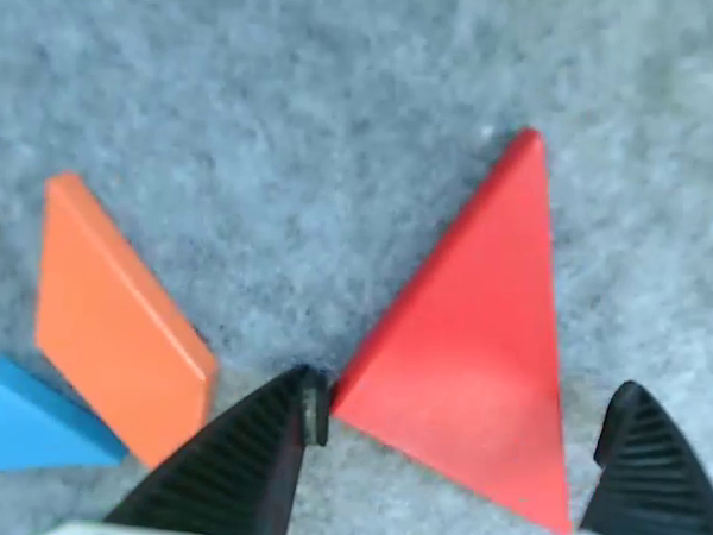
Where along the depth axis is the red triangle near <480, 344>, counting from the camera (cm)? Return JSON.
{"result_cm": 10.7}
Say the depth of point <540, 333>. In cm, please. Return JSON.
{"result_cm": 10.6}
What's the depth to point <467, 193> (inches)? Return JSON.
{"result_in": 4.1}
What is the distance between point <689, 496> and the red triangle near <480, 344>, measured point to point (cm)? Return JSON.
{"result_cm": 4.2}
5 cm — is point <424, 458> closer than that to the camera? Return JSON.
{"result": false}
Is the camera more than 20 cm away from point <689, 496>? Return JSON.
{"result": false}
